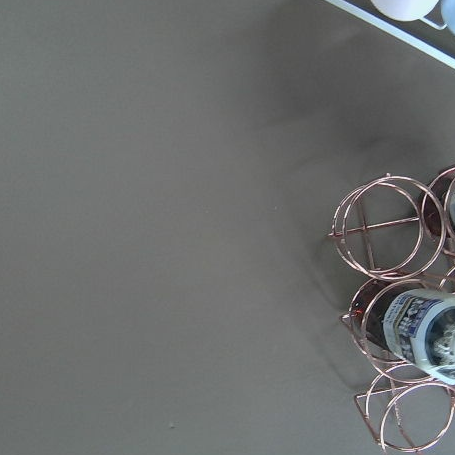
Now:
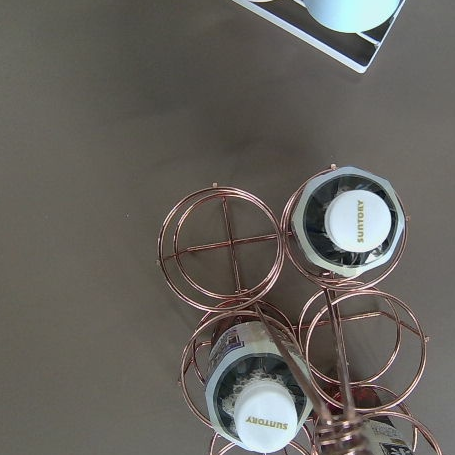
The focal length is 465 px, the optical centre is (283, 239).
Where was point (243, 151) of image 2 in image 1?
[372, 148]
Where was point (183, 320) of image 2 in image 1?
[324, 297]
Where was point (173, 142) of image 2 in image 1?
[312, 142]
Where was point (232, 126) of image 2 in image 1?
[362, 127]
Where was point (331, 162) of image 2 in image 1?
[449, 156]
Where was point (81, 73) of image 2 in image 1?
[231, 85]
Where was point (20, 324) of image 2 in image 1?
[184, 306]
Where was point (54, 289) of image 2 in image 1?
[213, 274]
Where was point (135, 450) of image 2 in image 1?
[286, 414]
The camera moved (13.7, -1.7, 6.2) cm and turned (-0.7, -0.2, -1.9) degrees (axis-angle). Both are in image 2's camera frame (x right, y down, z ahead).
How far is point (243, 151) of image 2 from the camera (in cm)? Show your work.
In image 1: (372, 148)
Lens distortion: small
With the camera's turn undone = (372, 148) rotated by (0.7, 0.2, 1.9) degrees = (377, 145)
Shift in x = 377 - 243 = 134 px
Pixels from centre = 377 - 283 = 94 px
Depth = (focal length * move right - pixels from centre * move ahead) / shift = (465 * 13.7 - 94 * 6.2) / 134 = (6370.5 - 582.8) / 134 = 5787.7 / 134 = 43.2 cm
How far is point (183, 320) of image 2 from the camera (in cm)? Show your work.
In image 1: (324, 297)
Lens distortion: small
With the camera's turn undone = (324, 297) rotated by (0.7, 0.2, 1.9) degrees = (324, 293)
Shift in x = 324 - 183 = 141 px
Pixels from centre = 324 - 283 = 41 px
Depth = (focal length * move right - pixels from centre * move ahead) / shift = (465 * 13.7 - 41 * 6.2) / 141 = (6370.5 - 254.2) / 141 = 6116.3 / 141 = 43.4 cm
